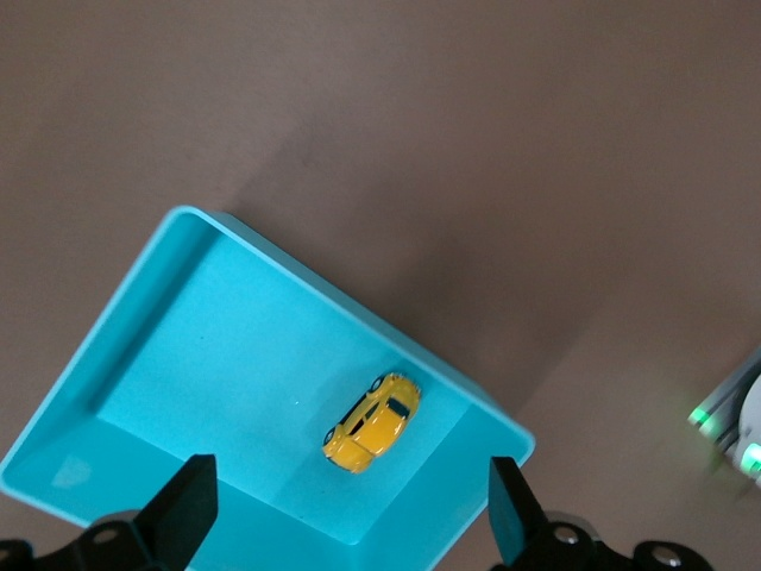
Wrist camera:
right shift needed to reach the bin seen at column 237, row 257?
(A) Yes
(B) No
B

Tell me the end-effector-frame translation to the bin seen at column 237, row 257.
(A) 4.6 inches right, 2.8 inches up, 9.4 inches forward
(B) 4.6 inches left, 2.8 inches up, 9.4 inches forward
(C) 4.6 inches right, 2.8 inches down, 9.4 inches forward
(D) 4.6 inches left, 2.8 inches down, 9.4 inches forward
B

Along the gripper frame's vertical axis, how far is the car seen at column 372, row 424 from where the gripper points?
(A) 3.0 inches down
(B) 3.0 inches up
A

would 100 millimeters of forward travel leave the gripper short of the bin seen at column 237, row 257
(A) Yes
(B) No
A

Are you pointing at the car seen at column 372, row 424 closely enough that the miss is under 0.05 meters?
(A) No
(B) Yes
A

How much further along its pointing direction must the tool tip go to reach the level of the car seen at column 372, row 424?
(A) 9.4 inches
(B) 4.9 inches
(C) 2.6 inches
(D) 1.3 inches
A

